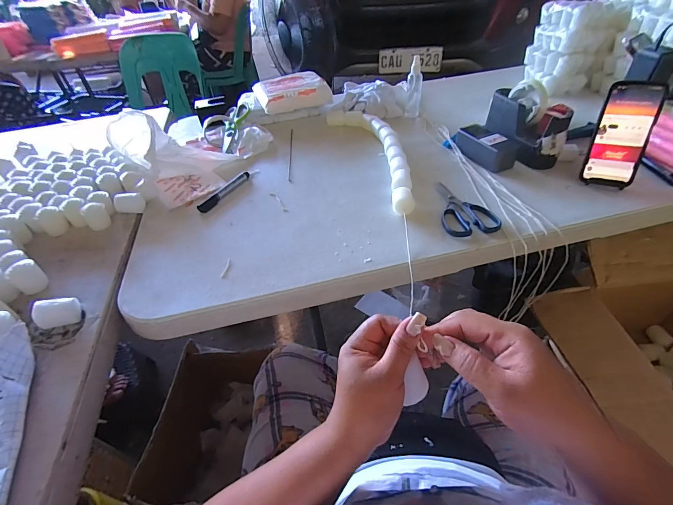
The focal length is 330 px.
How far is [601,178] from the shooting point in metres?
0.60

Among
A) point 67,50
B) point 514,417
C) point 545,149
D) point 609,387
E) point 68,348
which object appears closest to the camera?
point 514,417

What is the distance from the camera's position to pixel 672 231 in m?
0.68

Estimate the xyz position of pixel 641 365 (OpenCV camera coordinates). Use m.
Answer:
(0.506, 0.186, 0.547)

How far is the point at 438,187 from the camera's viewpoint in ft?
2.11

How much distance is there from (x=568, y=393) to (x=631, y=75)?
2.558 ft

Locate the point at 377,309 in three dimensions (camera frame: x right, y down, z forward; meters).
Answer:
(0.166, 0.232, 1.341)

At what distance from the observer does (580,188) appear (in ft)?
2.05

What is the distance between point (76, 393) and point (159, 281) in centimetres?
18.0

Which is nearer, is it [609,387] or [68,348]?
[68,348]

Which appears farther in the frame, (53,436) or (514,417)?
(53,436)

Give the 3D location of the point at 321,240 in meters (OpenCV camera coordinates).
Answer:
(-0.025, -0.020, 0.560)

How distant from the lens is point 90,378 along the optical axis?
41.0 centimetres

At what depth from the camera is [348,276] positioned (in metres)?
0.50

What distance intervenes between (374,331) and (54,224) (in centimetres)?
64.6

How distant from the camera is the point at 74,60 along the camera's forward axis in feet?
6.49

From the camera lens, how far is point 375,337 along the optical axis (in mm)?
286

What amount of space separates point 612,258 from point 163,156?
3.113 ft

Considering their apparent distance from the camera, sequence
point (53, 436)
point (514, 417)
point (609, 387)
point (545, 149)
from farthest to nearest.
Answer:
1. point (545, 149)
2. point (609, 387)
3. point (53, 436)
4. point (514, 417)

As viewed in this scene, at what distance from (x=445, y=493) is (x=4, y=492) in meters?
0.40

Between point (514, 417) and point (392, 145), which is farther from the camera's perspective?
point (392, 145)

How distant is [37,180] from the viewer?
0.68 metres

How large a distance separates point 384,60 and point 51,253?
231.0 centimetres
